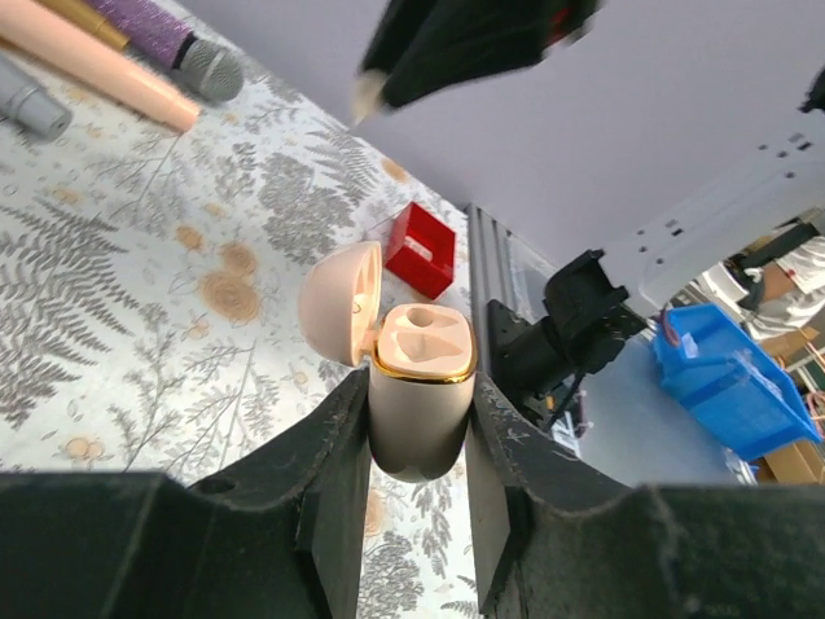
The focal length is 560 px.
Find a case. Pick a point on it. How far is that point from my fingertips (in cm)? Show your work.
Where the fingertips would meet: pixel (416, 384), depth ≈ 14.9 cm
Case: pixel (416, 346), depth ≈ 11.8 cm
Ahead = object depth - fingertip depth = 11.8 - 14.9 = -3.1 cm
Right of the fingertips ≈ 0.0 cm
Down from the fingertips ≈ -1.2 cm
Total distance = √(ahead² + right² + down²) = √((-3.1)² + 0.0² + (-1.2)²) = 3.3 cm
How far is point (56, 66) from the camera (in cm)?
42.3
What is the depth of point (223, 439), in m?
0.327
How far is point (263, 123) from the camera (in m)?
0.574
